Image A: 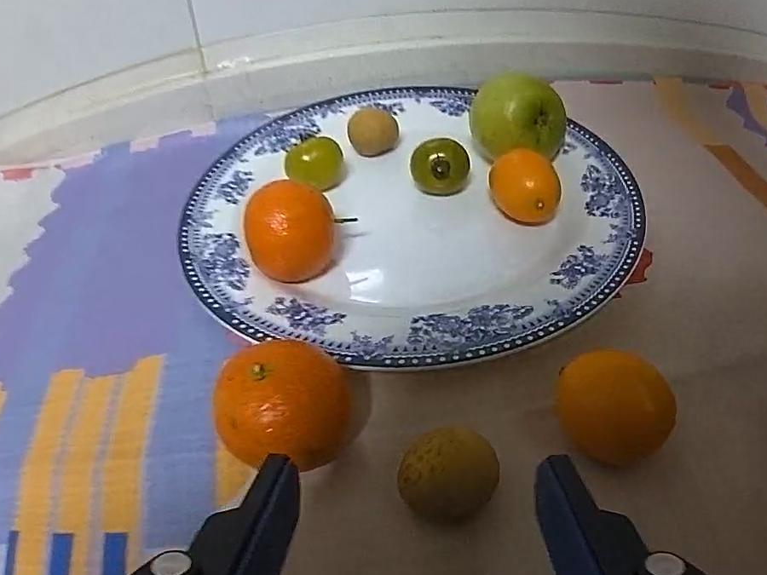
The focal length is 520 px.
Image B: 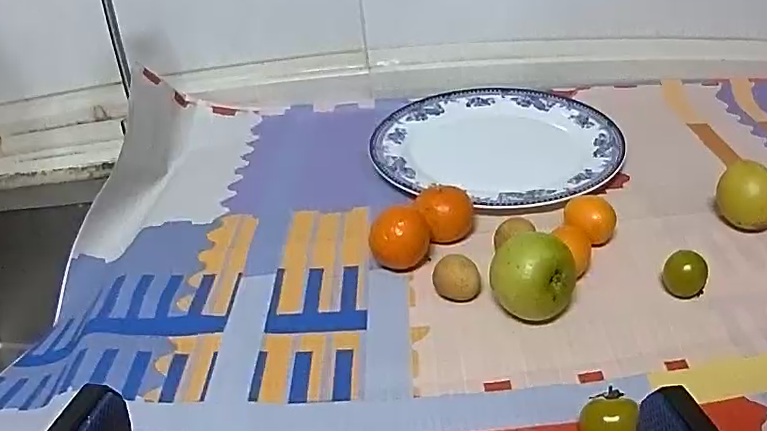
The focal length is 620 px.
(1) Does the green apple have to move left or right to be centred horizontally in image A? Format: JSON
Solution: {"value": "left"}
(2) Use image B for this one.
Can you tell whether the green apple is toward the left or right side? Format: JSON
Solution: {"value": "right"}
